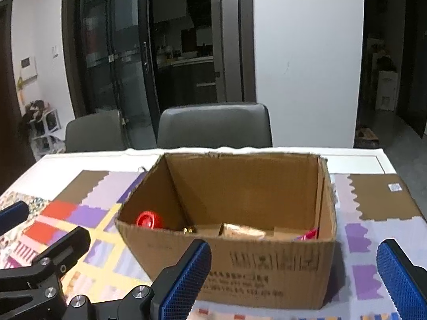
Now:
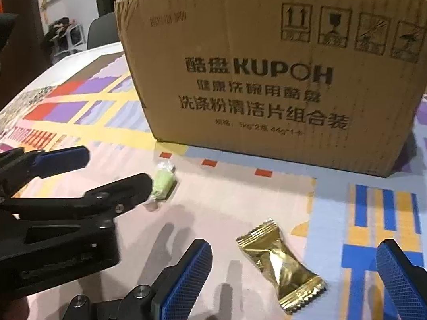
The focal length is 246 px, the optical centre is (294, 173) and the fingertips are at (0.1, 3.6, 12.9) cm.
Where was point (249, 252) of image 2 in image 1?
out of view
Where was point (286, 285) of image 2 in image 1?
out of view
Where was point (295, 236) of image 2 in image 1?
out of view
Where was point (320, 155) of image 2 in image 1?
[273, 304]
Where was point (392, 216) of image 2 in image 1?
out of view
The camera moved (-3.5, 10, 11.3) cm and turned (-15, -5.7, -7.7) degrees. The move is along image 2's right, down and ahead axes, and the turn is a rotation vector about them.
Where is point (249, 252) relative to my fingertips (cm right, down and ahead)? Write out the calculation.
Match in image 1: out of view, so can't triangulate
Estimated depth ≈ 14.7 cm
Right of the camera ≈ -2.8 cm
Down from the camera ≈ 5.0 cm
Offset = (right, down, depth) - fingertips = (-2.8, 5.0, 14.7) - (0.1, 3.6, 12.9) = (-2.9, 1.4, 1.8) cm
Would closing now pinch that exact spot? maybe
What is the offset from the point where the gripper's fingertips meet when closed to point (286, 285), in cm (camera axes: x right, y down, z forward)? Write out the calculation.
Match in image 1: out of view, so can't triangulate
Estimated depth ≈ 13.2 cm
Right of the camera ≈ -0.5 cm
Down from the camera ≈ 6.5 cm
Offset = (right, down, depth) - fingertips = (-0.5, 6.5, 13.2) - (0.1, 3.6, 12.9) = (-0.6, 2.9, 0.3) cm
Would closing now pinch that exact spot? no
